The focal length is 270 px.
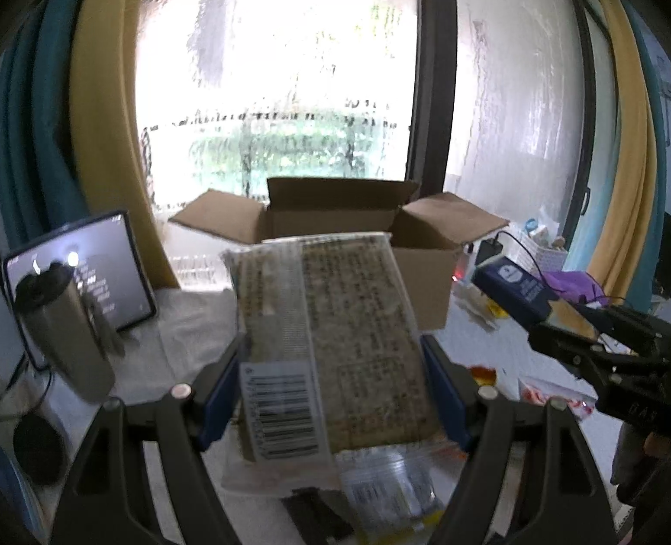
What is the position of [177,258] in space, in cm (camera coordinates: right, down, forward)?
(-35.2, -3.0, 51.7)

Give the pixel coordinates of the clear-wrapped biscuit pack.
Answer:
[330, 351]

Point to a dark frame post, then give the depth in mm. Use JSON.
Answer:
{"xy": [434, 87], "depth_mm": 415}

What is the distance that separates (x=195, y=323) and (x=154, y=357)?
84mm

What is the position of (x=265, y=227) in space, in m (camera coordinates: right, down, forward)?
(-0.115, -0.073, 0.420)

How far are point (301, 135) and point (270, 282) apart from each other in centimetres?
43.0

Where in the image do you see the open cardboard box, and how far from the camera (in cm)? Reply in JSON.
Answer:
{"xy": [426, 268], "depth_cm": 31.9}

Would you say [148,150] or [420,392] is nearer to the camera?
[420,392]

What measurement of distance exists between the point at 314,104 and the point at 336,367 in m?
0.484

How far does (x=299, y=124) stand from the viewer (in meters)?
0.439

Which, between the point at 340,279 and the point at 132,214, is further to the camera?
the point at 132,214

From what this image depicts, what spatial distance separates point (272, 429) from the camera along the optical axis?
0.252 ft

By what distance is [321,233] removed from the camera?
0.518 m

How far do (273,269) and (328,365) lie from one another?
49 mm

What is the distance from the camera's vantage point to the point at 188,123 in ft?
1.239

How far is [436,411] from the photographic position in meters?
0.088

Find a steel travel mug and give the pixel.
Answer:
(71, 338)

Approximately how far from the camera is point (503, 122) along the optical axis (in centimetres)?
49.6

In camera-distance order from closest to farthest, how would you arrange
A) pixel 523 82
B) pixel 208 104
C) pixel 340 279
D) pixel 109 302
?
pixel 340 279 < pixel 109 302 < pixel 208 104 < pixel 523 82

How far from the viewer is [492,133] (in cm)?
50.5

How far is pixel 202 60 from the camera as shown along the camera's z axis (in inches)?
12.54

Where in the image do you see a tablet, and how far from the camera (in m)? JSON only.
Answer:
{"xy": [114, 273], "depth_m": 0.280}
